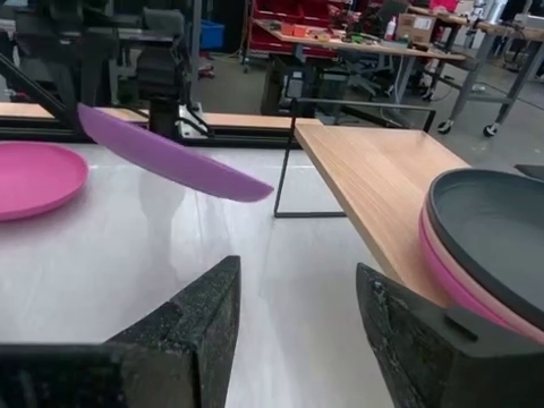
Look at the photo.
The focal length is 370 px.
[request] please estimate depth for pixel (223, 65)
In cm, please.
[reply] 381.3 cm
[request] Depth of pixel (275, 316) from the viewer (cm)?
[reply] 39.6 cm
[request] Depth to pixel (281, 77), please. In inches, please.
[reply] 111.2 in
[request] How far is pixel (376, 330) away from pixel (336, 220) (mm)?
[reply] 479 mm
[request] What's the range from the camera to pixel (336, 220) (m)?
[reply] 0.564 m
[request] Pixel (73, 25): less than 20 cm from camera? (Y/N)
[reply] N
